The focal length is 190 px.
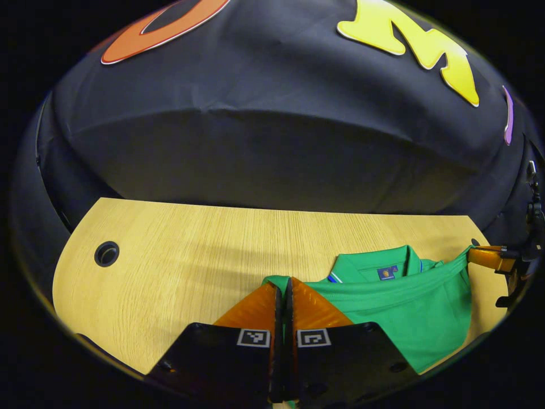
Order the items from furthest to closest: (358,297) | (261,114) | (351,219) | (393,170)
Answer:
(351,219), (393,170), (261,114), (358,297)

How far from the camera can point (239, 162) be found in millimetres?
246

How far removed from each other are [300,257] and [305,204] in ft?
0.366

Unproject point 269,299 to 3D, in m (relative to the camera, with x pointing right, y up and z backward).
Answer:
(-0.003, -0.072, -0.108)

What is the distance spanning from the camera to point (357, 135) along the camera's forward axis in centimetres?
21.1

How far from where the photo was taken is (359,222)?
0.293 m

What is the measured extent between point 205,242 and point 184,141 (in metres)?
0.161

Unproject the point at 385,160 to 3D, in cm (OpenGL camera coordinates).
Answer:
(17.2, 7.9, -23.4)

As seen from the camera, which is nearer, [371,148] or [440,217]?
[371,148]

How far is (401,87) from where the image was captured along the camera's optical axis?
149 millimetres

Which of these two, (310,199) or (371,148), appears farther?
(310,199)

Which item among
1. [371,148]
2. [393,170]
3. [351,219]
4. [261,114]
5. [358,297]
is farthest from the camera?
[351,219]

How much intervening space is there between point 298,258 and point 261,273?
0.054 metres

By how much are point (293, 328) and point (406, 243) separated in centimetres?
28.9

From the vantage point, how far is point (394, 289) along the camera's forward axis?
0.562 feet

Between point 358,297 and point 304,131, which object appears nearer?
point 358,297

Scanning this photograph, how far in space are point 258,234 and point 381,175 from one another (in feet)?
0.732

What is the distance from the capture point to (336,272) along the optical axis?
7.79 inches

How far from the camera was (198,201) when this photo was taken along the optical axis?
296mm

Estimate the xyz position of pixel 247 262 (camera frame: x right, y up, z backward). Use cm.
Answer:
(-3.2, -8.1, -21.4)

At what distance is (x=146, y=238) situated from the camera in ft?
0.721

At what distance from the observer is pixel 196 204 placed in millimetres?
302

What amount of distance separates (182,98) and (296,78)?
0.480 ft
